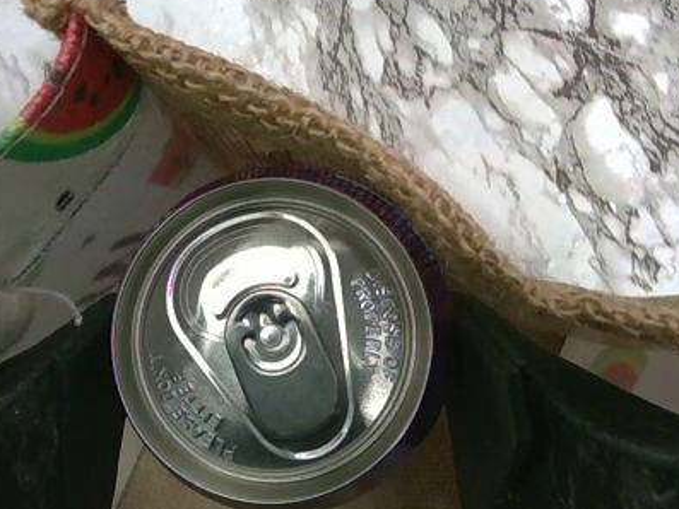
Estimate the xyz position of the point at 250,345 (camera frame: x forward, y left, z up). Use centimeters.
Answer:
(11.6, 1.5, -1.6)

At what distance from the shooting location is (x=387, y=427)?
0.372 ft

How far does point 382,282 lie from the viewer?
0.119 metres

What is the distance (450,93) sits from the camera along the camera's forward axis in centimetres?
23.8

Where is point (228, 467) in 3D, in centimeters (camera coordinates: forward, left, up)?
(11.2, 1.8, -3.5)

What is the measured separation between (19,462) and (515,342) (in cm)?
7.6

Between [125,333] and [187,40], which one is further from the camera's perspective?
[187,40]

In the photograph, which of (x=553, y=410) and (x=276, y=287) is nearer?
(x=553, y=410)

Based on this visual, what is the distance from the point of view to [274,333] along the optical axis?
0.380ft

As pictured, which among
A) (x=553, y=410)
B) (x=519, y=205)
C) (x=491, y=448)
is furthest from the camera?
(x=519, y=205)

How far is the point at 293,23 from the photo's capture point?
24.0 centimetres

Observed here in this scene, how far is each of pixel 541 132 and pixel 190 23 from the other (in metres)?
0.132

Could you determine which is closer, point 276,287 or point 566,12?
point 276,287

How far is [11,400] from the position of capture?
0.087 metres

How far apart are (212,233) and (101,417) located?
3.7cm

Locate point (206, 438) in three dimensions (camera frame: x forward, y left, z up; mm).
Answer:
(113, 22, -31)

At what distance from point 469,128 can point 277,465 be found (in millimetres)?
158

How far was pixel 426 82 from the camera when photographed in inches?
9.38

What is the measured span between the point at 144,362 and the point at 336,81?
0.150 metres

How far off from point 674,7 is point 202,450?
230 mm

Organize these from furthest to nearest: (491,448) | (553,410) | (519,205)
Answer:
(519,205) > (491,448) > (553,410)

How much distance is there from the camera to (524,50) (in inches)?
9.45

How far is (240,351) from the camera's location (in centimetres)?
11.5
